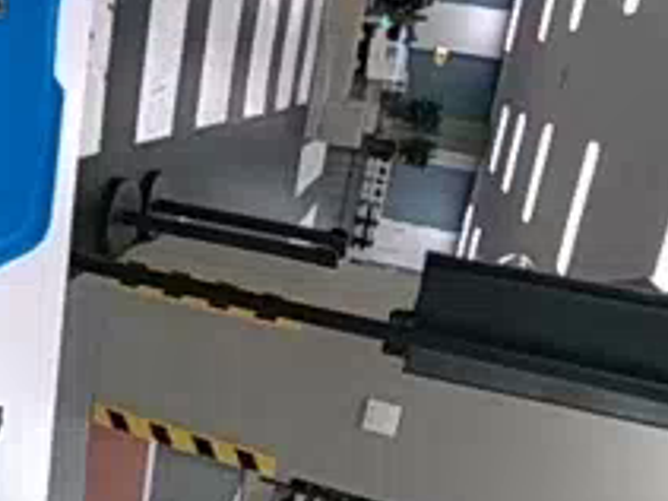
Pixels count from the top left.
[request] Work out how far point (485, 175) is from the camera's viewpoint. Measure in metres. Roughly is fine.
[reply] 11.58 m
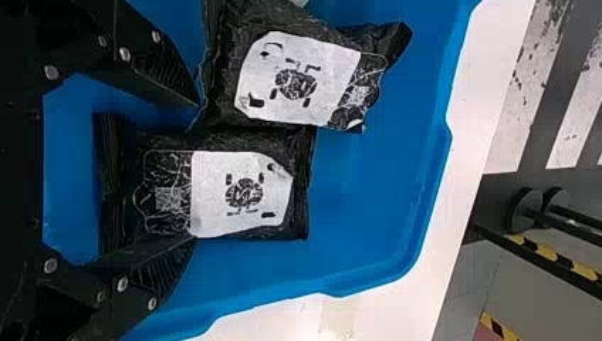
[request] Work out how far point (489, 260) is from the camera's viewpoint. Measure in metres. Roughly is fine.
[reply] 2.05 m
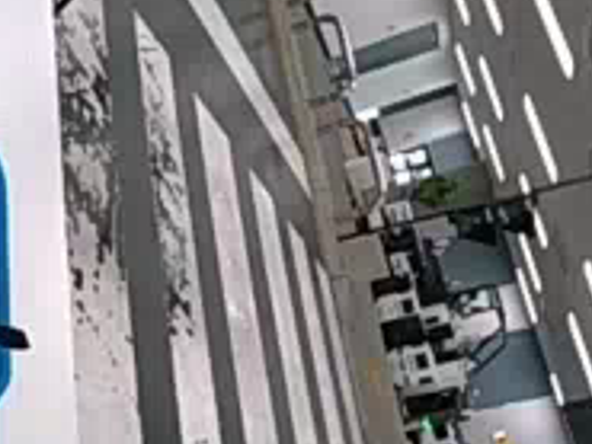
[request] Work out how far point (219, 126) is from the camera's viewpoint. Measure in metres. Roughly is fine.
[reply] 4.33 m
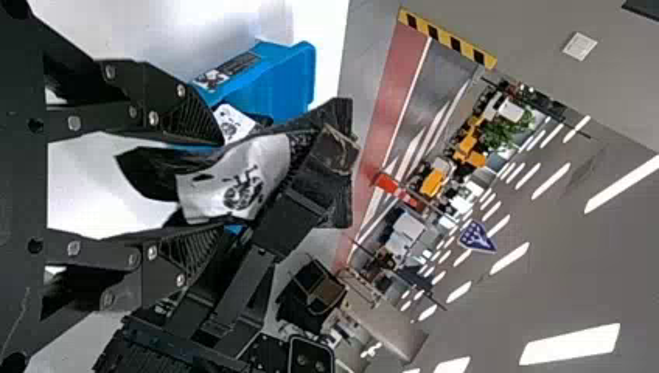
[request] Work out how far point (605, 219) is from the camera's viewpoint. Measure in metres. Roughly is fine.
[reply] 4.29 m
